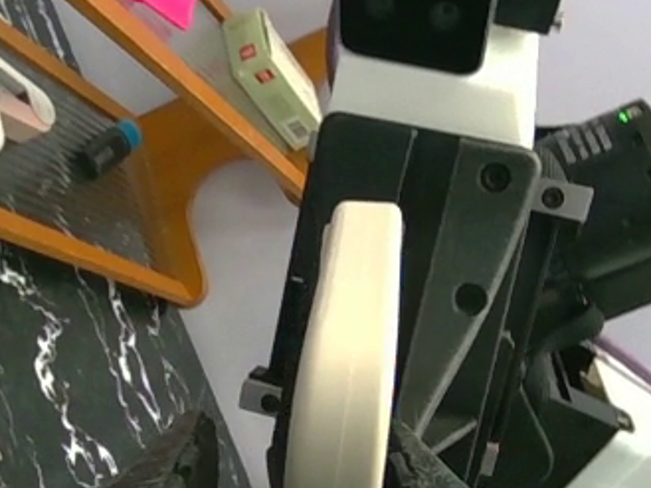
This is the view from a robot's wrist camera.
By my estimate, the case seen at (343, 437) is 4.4 inches from the camera.
In this image, the depth of the spot at (361, 394) is roughly 4.5 inches.
The image puts the spot at (640, 354) at a depth of 28.6 inches.
Looking through the camera, the spot at (592, 315) is about 12.9 inches away.
Out of the spot at (68, 16) and the spot at (438, 76), the one further from the camera is the spot at (68, 16).
